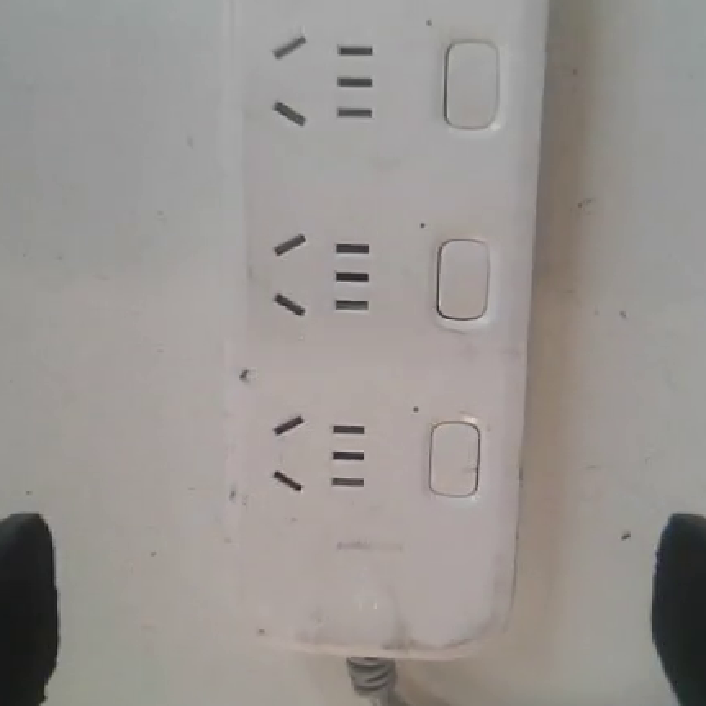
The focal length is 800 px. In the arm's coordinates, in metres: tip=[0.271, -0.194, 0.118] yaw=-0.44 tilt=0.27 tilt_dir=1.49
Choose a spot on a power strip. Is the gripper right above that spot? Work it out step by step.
Power strip: pixel (384, 543)
Spot straight below the gripper: (382, 465)
Gap right in the picture ≈ 0.001 m
Gap up in the picture ≈ -0.018 m
Picture right, in the arm's axes = (cos(yaw), sin(yaw)) = (cos(-0.44), sin(-0.44)) = (0.905, -0.426)
Picture up, in the arm's axes = (-sin(yaw), cos(yaw)) = (0.426, 0.905)
Move = gap right * picture right + gap up * picture up = 0.001 * (0.905, -0.426) + (-0.018) * (0.426, 0.905) = (-0.007, -0.017) m
New position = tip + move = (0.271, -0.194) + (-0.007, -0.017) = (0.264, -0.211) m
Length of the move = sqrt((-0.007)^2 + (-0.017)^2) = 0.018 m
Lined up (within 0.02 m)? 0.018 < 0.02, so yes
